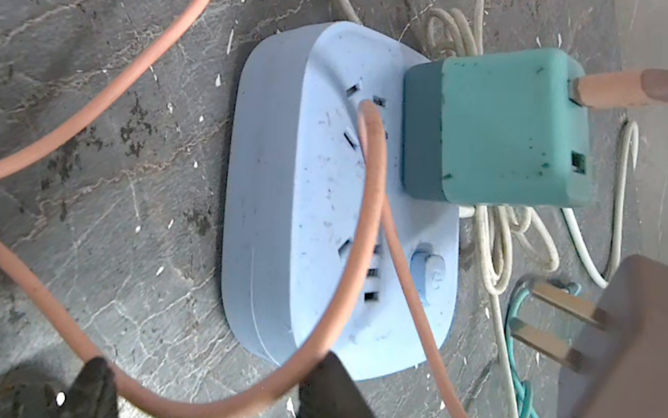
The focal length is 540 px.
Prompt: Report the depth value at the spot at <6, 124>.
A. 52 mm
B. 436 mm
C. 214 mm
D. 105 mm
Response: D

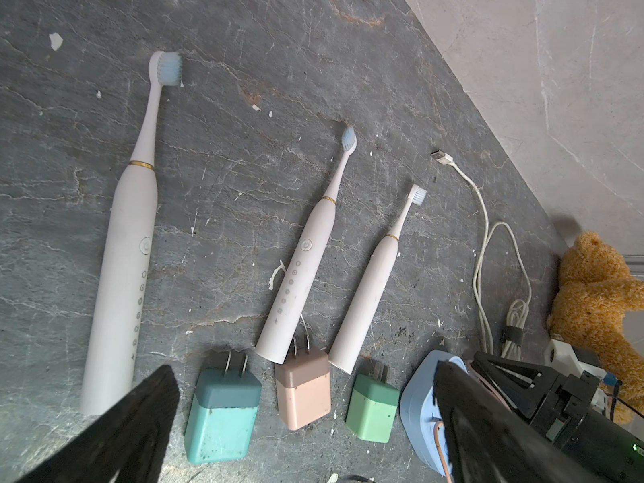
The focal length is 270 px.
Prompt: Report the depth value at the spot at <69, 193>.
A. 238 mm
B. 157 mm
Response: B

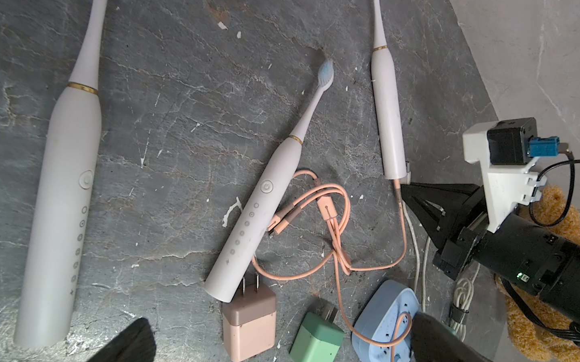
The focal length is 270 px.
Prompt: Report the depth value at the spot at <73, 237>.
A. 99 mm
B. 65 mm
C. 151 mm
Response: C

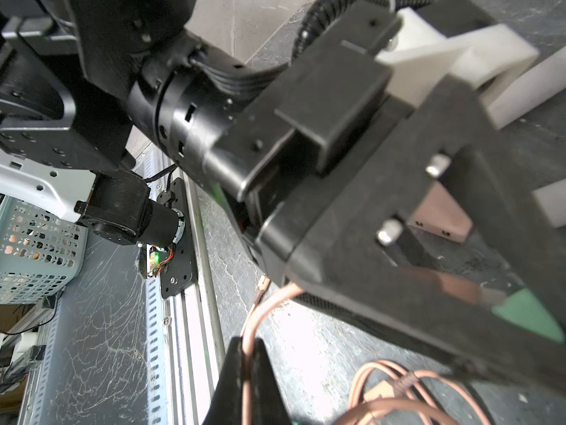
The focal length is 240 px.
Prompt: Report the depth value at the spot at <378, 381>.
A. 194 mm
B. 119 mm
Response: A

